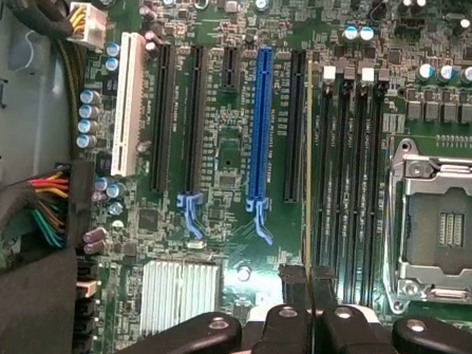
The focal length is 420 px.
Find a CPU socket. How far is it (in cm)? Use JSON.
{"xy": [451, 219], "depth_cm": 24.3}
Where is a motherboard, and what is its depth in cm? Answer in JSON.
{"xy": [378, 137], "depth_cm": 24.9}
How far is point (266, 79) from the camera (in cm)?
24.7
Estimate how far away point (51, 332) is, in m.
0.21
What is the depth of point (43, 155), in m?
0.24
